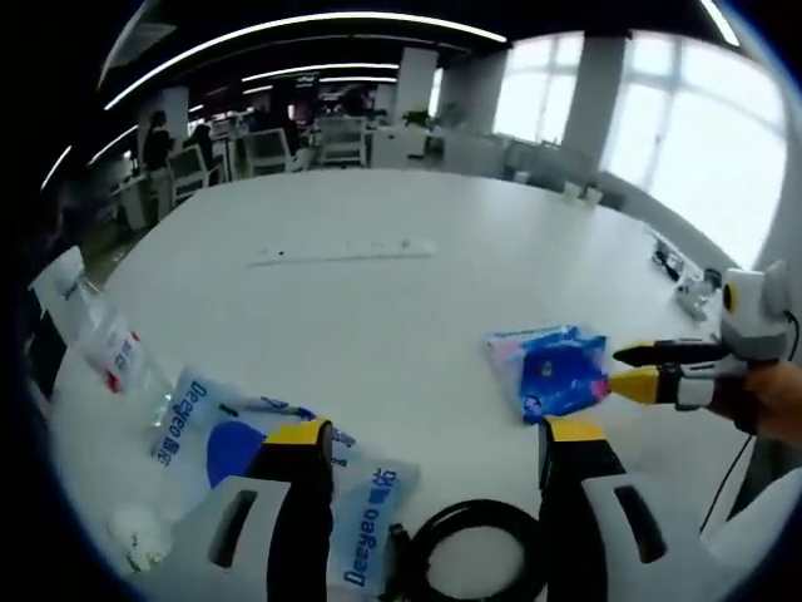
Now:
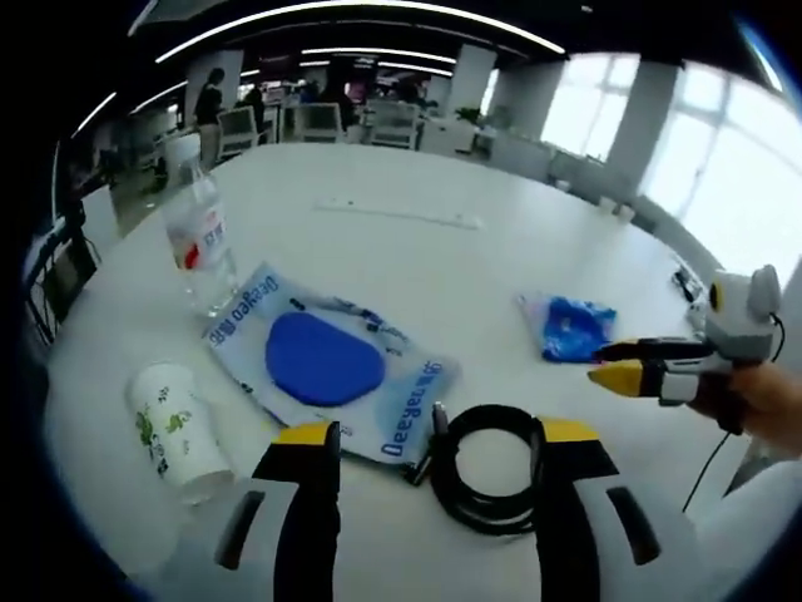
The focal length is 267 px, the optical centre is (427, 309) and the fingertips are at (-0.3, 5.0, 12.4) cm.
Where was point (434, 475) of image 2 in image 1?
[407, 593]
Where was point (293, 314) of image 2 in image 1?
[226, 423]
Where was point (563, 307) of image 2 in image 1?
[540, 353]
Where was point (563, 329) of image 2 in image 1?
[544, 375]
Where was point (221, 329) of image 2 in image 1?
[165, 448]
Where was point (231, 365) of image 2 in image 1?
[182, 488]
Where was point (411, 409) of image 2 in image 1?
[366, 536]
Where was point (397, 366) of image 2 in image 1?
[344, 479]
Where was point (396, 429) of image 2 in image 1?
[355, 556]
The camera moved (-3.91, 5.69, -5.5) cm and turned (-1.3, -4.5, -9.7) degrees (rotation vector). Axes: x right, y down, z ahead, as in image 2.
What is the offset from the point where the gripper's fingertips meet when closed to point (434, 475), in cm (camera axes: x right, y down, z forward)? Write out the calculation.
Same point in image 1: (407, 593)
Lens distortion: too large to triangulate
Depth by eye ≈ 15.5 cm
Right of the camera ≈ 0.5 cm
Down from the camera ≈ 11.2 cm
From the fingertips = (right, down, depth) − fingertips = (0.5, 11.2, 15.5) − (-0.3, 5.0, 12.4) = (0.8, 6.2, 3.1) cm
If I closed now, would that point be between the fingertips? no
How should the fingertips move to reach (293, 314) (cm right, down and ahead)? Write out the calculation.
Same point in image 1: (226, 423)
Lens distortion: too large to triangulate
Depth by eye ≈ 22.3 cm
Right of the camera ≈ -12.2 cm
Down from the camera ≈ 0.4 cm
From the fingertips = (right, down, depth) − fingertips = (-12.2, 0.4, 22.3) − (-0.3, 5.0, 12.4) = (-11.9, -4.6, 9.9) cm
If I closed now, would that point be between the fingertips? no
